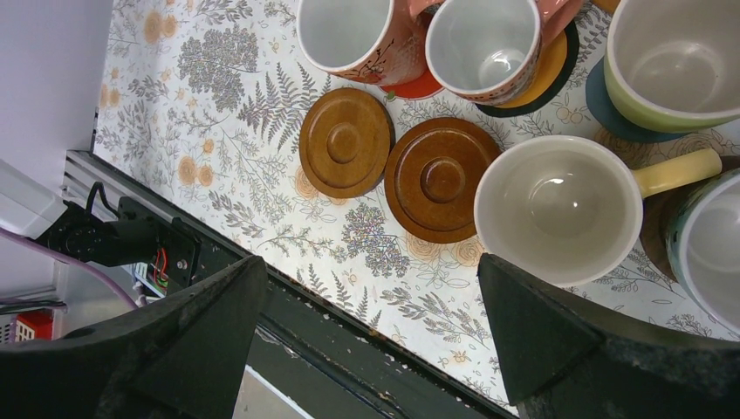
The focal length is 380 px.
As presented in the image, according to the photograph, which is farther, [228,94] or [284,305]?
[228,94]

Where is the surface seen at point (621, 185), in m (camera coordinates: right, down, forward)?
(0.125, -0.014, 0.189)

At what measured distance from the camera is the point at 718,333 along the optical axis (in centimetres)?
24.9

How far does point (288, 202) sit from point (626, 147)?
32.4cm

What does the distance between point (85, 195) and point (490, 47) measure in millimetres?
715

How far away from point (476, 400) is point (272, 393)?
0.25 metres

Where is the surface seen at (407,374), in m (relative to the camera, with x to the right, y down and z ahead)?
(0.033, 0.155, 0.365)

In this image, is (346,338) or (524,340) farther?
(346,338)

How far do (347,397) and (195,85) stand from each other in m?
0.43

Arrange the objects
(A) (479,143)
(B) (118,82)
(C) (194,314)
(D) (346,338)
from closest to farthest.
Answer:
1. (C) (194,314)
2. (A) (479,143)
3. (D) (346,338)
4. (B) (118,82)

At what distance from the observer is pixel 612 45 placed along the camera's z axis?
0.18 metres

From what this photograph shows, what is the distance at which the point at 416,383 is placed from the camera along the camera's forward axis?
0.36 m

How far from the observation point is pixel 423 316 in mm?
354

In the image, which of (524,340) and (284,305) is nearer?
(524,340)

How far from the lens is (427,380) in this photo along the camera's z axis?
35.5cm

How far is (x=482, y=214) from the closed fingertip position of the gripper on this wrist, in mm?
96

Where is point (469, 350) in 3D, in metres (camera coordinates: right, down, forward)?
(0.085, 0.122, 0.335)

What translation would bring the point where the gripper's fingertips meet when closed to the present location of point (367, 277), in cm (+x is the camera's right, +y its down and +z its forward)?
(-0.5, 4.6, 23.3)

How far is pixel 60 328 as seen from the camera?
0.74 metres

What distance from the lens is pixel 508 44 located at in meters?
0.29

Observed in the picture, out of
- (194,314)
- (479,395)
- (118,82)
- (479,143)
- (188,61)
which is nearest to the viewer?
(194,314)

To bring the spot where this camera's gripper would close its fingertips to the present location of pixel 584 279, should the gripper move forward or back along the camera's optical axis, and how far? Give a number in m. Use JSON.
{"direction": "forward", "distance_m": 0.041}

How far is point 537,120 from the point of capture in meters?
0.30

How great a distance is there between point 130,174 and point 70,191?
209 millimetres

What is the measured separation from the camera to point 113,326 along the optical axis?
0.08m

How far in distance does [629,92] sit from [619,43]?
3.5 centimetres

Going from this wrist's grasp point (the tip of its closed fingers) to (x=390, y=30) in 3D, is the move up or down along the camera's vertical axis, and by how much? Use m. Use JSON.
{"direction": "up", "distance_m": 0.137}
